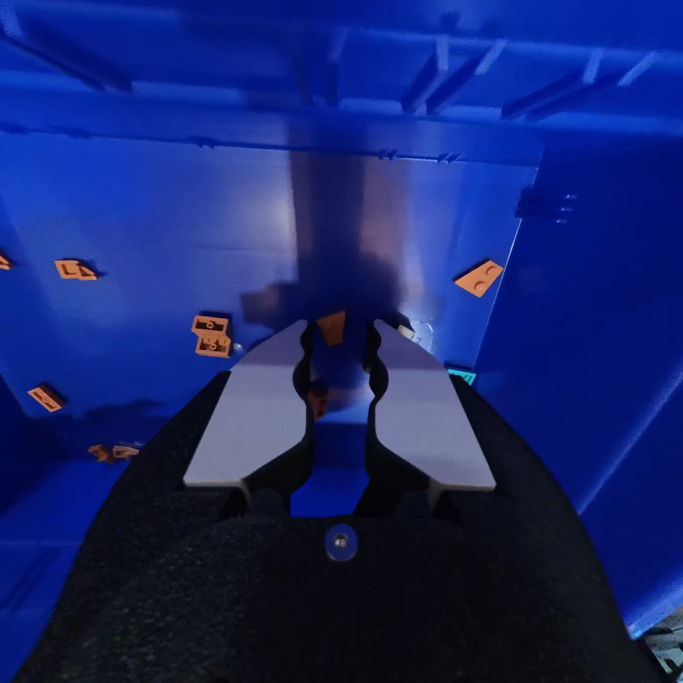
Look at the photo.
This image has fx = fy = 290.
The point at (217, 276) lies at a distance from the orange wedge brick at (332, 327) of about 0.059 meters.
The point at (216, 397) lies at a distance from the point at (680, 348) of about 0.121 meters.
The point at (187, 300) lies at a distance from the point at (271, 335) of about 0.043 meters.
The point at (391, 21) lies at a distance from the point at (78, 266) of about 0.152 meters.
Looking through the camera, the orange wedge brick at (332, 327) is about 0.145 meters away.
